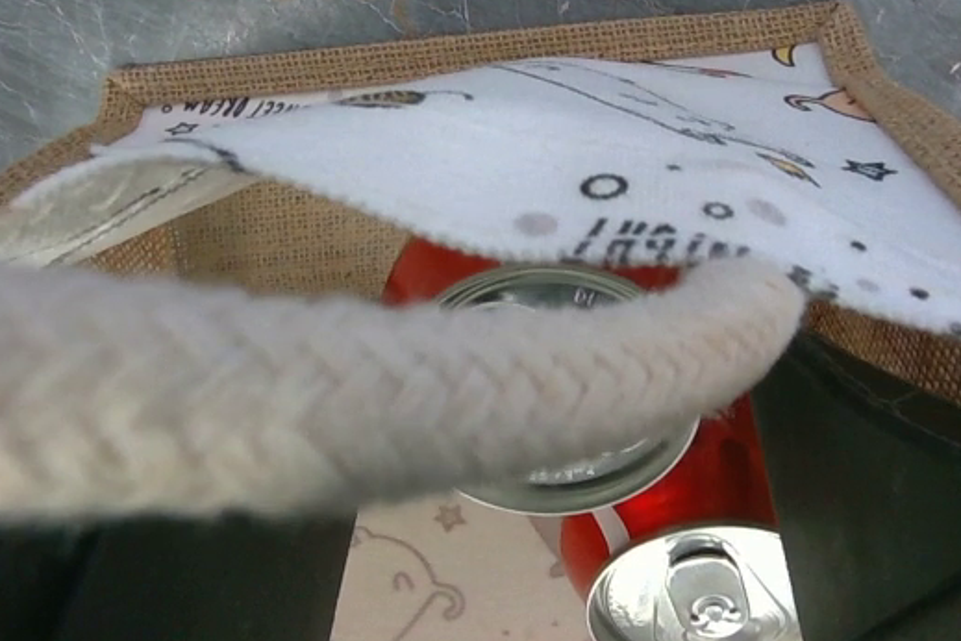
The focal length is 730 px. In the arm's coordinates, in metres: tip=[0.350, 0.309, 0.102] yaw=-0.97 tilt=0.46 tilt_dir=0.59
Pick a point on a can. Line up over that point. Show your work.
Can: at (606, 478)
Going straight down, the gripper lands at: (562, 181)
Gap right in the picture ≈ 0.008 m
Gap up in the picture ≈ -0.018 m
Picture right, in the arm's axes = (cos(yaw), sin(yaw)) = (cos(-0.97), sin(-0.97)) = (0.565, -0.825)
Picture up, in the arm's axes = (-sin(yaw), cos(yaw)) = (0.825, 0.565)
Move = gap right × picture right + gap up × picture up = 0.008 × (0.565, -0.825) + (-0.018) × (0.825, 0.565) = (-0.010, -0.017) m
New position = tip + move = (0.350, 0.309) + (-0.010, -0.017) = (0.340, 0.292) m
Distance to move = √((-0.010)² + (-0.017)²) = 0.01972 m
Lined up already (within 0.02 m)? 0.01972 < 0.02, so yes
